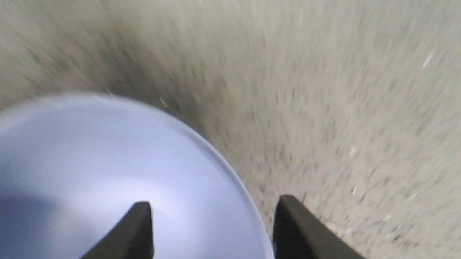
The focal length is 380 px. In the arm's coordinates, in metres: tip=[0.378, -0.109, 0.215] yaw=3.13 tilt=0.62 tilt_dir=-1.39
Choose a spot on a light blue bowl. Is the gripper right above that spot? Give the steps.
Light blue bowl: at (58, 166)
Spot straight below the gripper: (234, 222)
Error right in the image: about -0.089 m
Error up in the image: about 0.031 m
Image right, in the arm's axes = (cos(yaw), sin(yaw)) = (cos(3.13), sin(3.13)) = (-1.000, 0.012)
Image up, in the arm's axes = (-sin(yaw), cos(yaw)) = (-0.012, -1.000)
Move = error right * image right + error up * image up = -0.089 * (-1.000, 0.012) + 0.031 * (-0.012, -1.000) = (0.089, -0.032) m
New position = tip + move = (0.378, -0.109) + (0.089, -0.032) = (0.467, -0.141) m
Distance to move = sqrt(0.089^2 + (-0.032)^2) = 0.095 m
Lined up (within 0.02 m)? 0.095 >= 0.02, so no
